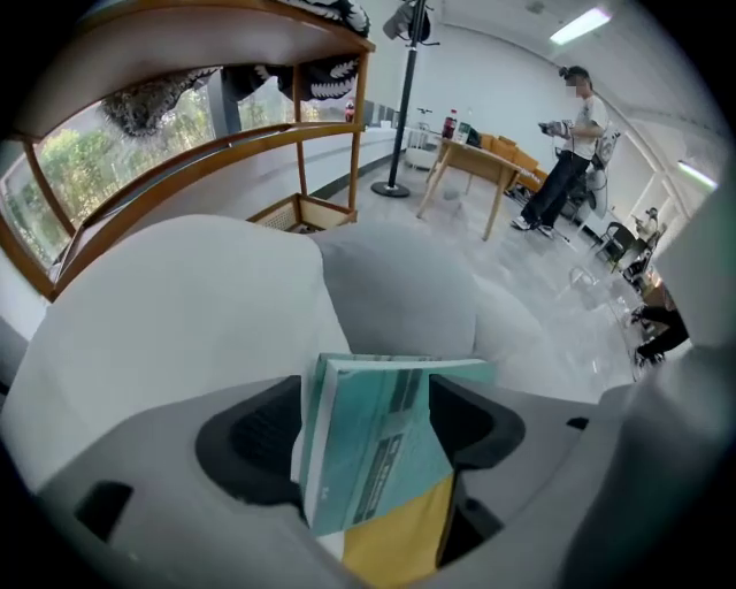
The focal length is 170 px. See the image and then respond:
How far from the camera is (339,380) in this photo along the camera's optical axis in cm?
8.3

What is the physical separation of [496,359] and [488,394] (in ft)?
0.86

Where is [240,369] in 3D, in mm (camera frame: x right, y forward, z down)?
(-68, 77, 40)

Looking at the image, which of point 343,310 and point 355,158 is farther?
point 355,158

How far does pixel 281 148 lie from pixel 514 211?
6.957 feet

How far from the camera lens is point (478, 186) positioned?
1686mm

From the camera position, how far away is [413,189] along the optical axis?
4.154 ft

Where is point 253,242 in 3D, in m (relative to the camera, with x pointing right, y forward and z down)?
(-0.087, 0.116, -0.042)

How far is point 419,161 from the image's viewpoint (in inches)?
63.25

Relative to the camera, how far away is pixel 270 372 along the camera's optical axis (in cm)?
8.9

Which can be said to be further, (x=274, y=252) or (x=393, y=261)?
(x=393, y=261)

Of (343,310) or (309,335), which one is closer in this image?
(309,335)

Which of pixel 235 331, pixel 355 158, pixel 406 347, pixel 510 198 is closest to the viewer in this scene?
pixel 235 331

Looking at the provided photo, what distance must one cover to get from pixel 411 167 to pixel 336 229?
2.17m

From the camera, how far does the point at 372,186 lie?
1.16 meters

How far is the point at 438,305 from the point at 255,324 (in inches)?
7.39

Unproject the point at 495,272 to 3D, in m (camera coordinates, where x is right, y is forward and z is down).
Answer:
(0.640, 0.750, -0.122)

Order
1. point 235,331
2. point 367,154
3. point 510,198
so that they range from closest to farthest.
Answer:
point 235,331 → point 367,154 → point 510,198

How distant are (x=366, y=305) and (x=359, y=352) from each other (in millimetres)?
46

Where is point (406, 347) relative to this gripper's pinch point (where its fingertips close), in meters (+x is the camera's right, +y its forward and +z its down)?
(0.033, 0.064, 0.000)

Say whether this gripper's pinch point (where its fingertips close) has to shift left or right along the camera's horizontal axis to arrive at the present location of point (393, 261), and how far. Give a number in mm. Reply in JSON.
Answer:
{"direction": "right", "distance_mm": 21}

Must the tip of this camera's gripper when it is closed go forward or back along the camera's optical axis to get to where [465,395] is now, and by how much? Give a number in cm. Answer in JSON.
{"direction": "back", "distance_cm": 5.3}

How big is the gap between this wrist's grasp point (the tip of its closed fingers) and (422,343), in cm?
8.9

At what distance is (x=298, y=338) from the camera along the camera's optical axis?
0.11 m

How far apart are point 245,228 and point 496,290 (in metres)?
0.38

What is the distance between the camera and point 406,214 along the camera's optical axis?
0.97 metres

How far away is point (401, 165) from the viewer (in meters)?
1.72
